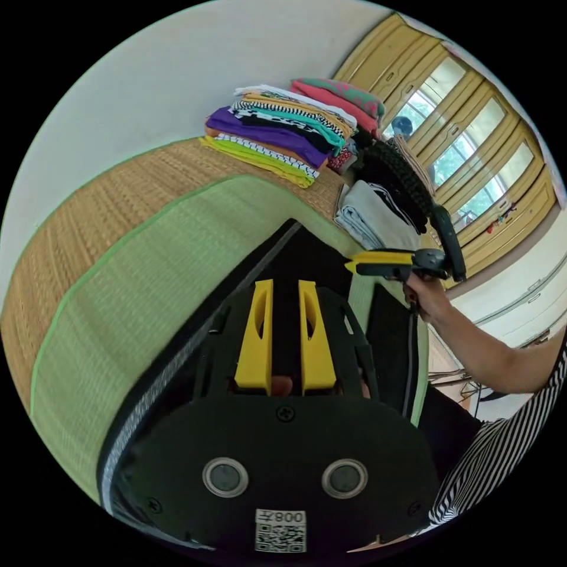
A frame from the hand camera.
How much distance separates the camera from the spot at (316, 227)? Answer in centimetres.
40.1 centimetres, roughly.
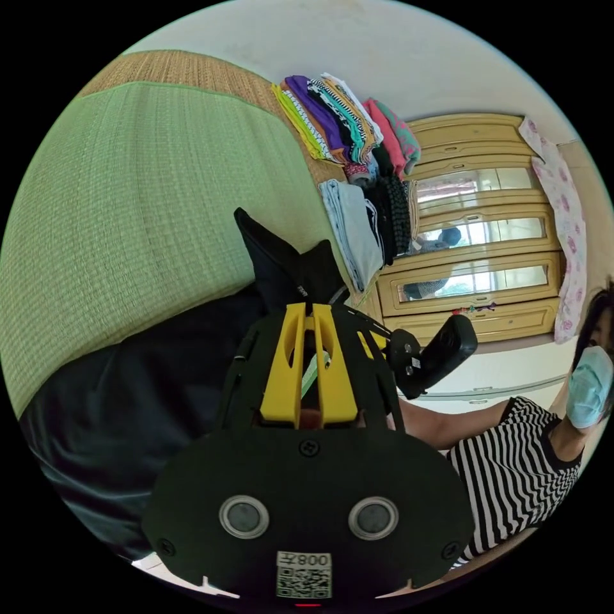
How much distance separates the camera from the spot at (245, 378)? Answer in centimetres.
7.4 centimetres, roughly.
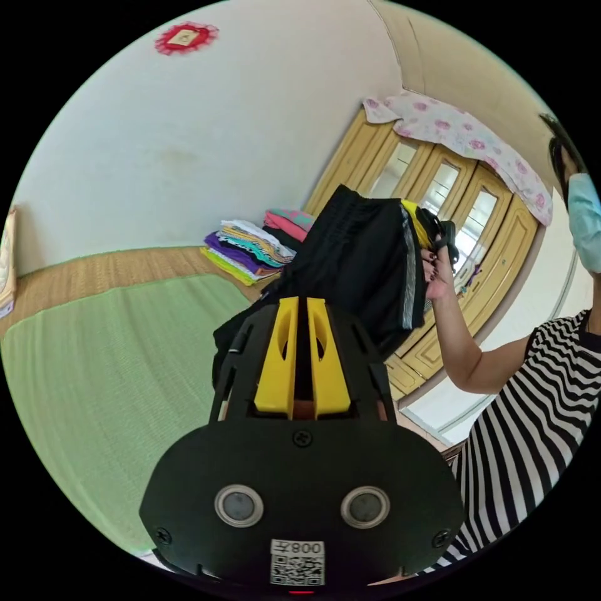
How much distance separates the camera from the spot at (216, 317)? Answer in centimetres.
67.0 centimetres, roughly.
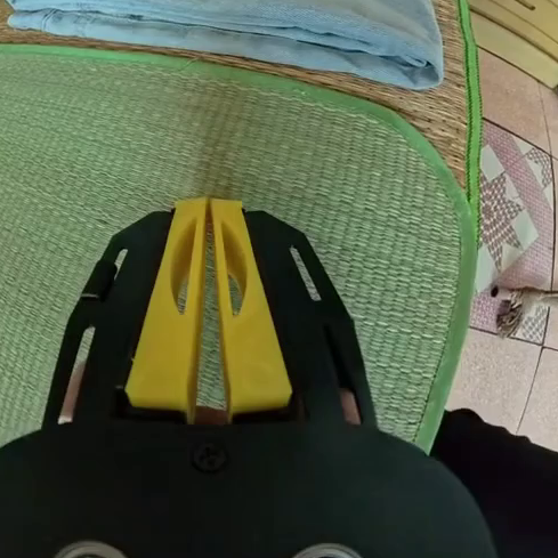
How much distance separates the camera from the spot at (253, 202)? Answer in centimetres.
16.3 centimetres, roughly.
